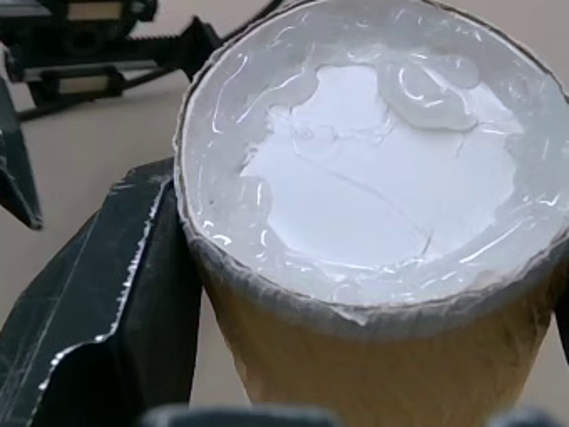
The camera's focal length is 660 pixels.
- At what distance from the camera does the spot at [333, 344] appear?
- Estimated at 3.1in.
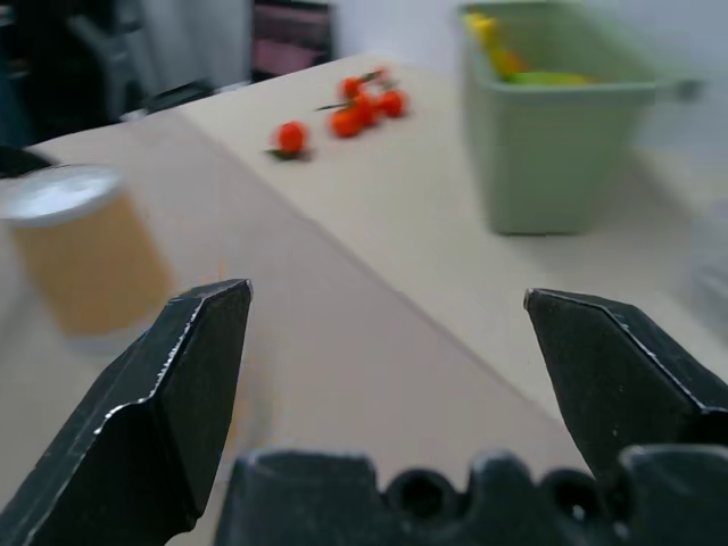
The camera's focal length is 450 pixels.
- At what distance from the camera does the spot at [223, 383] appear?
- Estimated at 3.1in.
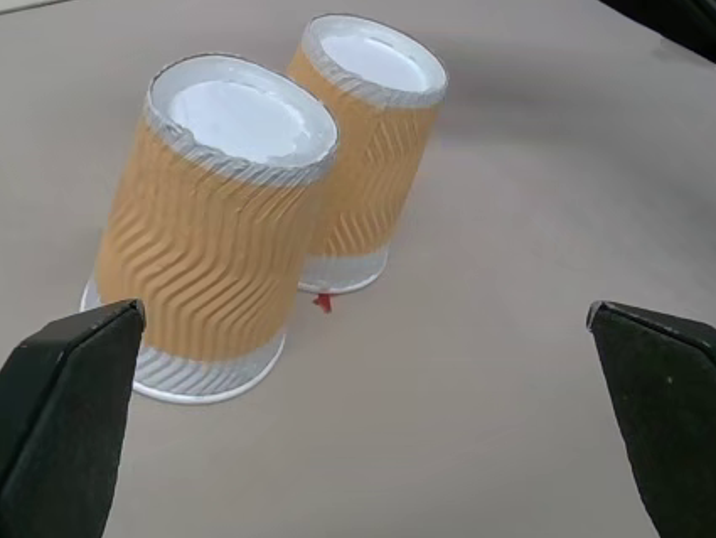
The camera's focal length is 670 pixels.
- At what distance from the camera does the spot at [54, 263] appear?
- Estimated at 9.0in.
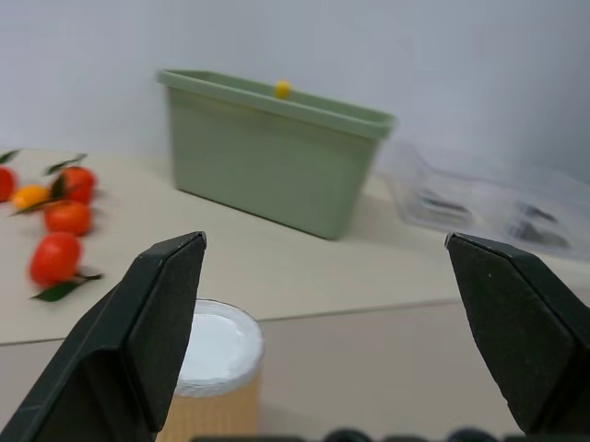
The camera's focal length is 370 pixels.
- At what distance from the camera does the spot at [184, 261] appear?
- Estimated at 3.3in.
